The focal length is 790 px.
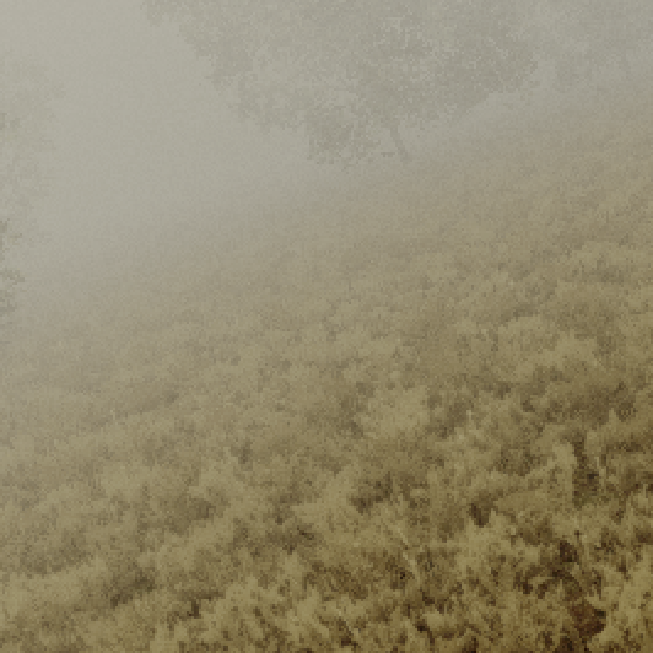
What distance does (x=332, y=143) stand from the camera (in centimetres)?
3049

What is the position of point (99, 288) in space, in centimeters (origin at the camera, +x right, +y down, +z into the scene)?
(-710, -122, 2781)

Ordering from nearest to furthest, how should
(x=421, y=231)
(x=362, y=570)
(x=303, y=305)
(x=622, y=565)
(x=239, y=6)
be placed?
(x=622, y=565), (x=362, y=570), (x=303, y=305), (x=421, y=231), (x=239, y=6)

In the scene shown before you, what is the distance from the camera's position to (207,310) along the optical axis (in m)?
17.7

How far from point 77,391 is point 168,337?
5.85ft

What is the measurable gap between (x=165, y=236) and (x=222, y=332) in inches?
970

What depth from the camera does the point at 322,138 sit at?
102 feet

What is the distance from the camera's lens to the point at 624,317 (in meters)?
8.44

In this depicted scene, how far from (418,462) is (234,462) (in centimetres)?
267

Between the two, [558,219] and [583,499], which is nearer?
[583,499]

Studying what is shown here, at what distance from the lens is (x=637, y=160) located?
18321 millimetres

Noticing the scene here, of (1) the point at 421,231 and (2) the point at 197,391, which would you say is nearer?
(2) the point at 197,391

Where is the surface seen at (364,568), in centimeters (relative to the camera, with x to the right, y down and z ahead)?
(28, 165, 538)

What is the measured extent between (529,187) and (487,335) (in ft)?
31.4

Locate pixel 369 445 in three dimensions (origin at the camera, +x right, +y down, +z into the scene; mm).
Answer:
(438, 1128, 7486)

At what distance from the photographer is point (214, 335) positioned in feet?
47.1

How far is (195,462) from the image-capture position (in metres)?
8.73

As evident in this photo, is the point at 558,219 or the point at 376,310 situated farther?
the point at 558,219

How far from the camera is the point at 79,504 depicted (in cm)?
910

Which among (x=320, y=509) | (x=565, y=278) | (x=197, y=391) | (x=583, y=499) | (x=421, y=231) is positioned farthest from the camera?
(x=421, y=231)
